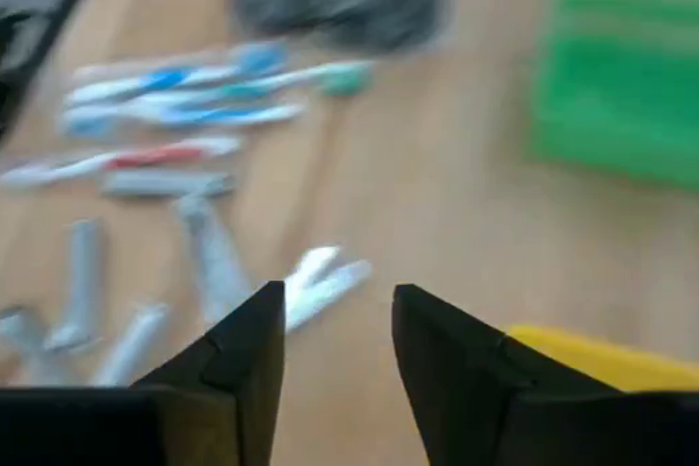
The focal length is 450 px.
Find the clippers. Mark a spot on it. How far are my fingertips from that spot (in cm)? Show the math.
Where the fingertips would meet: pixel (335, 300), depth ≈ 10.9 cm
Clippers: pixel (198, 250), depth ≈ 26.6 cm
Forward = object depth − fingertip depth = 26.6 − 10.9 = 15.7 cm
Right of the fingertips ≈ -6.7 cm
Down from the fingertips ≈ -0.3 cm
Straight-line distance = √(forward² + right² + down²) = √(15.7² + (-6.7)² + (-0.3)²) = 17.1 cm
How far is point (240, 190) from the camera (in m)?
0.275
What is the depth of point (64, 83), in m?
0.316
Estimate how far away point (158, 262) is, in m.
0.267
